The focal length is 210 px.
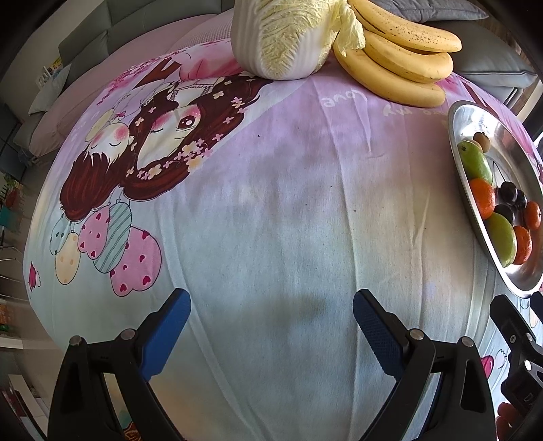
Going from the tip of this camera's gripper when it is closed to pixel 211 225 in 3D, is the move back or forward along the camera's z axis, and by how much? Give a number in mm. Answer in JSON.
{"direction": "forward", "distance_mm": 22}

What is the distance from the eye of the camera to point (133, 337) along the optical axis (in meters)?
0.063

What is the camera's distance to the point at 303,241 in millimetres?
141

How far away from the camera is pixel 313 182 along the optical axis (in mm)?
153

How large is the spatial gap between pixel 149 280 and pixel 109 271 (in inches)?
2.24

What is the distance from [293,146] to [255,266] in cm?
10.4

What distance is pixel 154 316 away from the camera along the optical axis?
8.0cm

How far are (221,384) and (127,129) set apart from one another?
30.2 centimetres

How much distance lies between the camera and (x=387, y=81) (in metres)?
0.155

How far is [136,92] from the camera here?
0.228 metres

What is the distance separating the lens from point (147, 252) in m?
0.153

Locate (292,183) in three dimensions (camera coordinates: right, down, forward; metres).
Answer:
(0.017, -0.038, 0.155)

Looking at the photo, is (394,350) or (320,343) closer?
(394,350)

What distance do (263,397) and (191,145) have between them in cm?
22.5

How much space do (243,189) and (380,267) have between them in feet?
0.385

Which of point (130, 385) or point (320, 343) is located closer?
point (130, 385)

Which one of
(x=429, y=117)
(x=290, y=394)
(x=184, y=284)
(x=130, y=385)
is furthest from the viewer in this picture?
(x=429, y=117)

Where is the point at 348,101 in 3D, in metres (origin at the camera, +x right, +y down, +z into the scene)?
(0.080, -0.136, 0.174)

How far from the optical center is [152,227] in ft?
0.522

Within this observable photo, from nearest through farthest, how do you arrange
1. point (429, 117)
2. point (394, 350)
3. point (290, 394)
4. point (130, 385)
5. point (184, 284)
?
point (130, 385) → point (394, 350) → point (290, 394) → point (184, 284) → point (429, 117)

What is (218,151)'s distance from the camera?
0.173m

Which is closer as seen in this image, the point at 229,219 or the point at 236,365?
the point at 236,365

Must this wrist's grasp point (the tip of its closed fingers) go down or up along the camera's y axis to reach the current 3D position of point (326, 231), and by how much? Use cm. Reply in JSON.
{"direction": "up", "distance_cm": 3.6}

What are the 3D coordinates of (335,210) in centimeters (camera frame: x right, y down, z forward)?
(4.7, -1.6, 14.5)

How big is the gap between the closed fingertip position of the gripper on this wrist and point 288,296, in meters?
0.014

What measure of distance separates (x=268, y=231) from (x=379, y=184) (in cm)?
9.6

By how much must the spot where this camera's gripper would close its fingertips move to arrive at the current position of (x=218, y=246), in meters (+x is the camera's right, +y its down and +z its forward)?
(-0.037, -0.025, 0.017)
